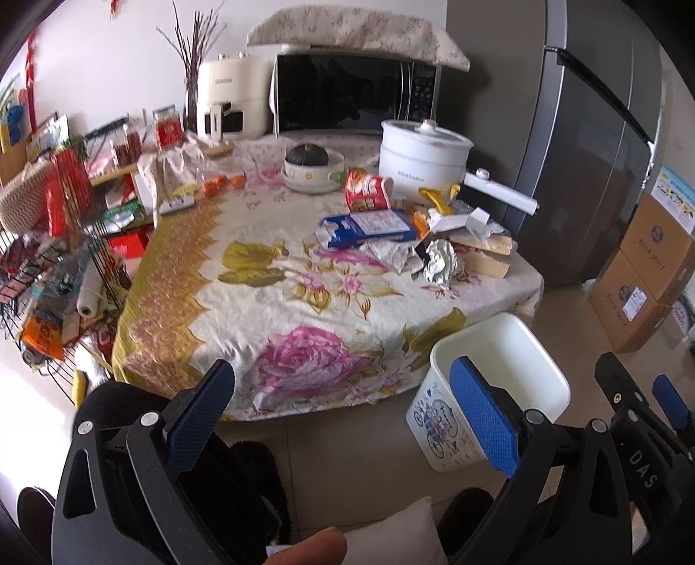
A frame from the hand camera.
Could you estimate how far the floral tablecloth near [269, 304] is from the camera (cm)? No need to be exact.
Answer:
About 36 centimeters from the camera.
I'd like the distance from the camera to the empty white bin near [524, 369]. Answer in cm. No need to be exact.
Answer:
Maybe 41 centimeters.
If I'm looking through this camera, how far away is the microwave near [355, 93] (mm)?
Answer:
Somewhere near 588 millimeters.
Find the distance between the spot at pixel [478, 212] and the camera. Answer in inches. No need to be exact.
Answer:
About 17 inches from the camera.
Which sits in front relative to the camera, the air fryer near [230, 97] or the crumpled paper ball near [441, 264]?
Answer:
Looks like the crumpled paper ball.
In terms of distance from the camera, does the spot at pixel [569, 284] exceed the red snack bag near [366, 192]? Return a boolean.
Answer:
true
